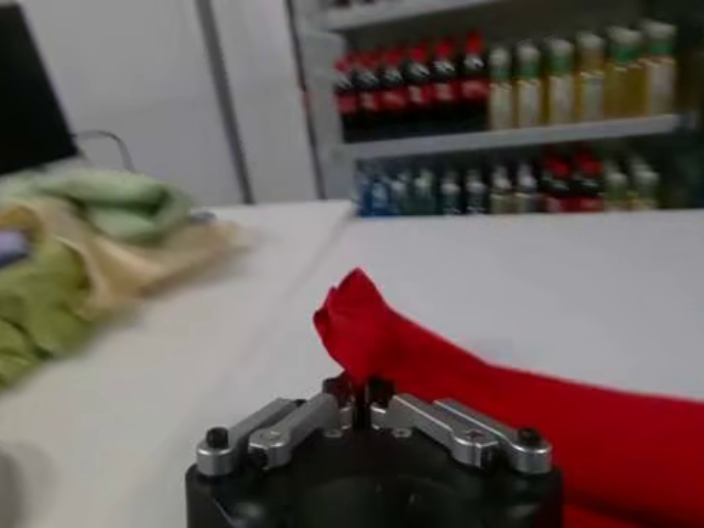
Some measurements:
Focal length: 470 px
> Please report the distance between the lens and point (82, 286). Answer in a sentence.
That's 485 mm.
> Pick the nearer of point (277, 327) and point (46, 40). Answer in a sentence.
Point (277, 327) is closer.
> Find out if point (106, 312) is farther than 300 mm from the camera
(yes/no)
yes
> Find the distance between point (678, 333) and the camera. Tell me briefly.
Depth: 364 mm.
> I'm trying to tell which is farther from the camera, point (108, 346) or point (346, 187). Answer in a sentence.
That would be point (346, 187).
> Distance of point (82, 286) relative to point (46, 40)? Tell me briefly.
Roughly 2273 mm.
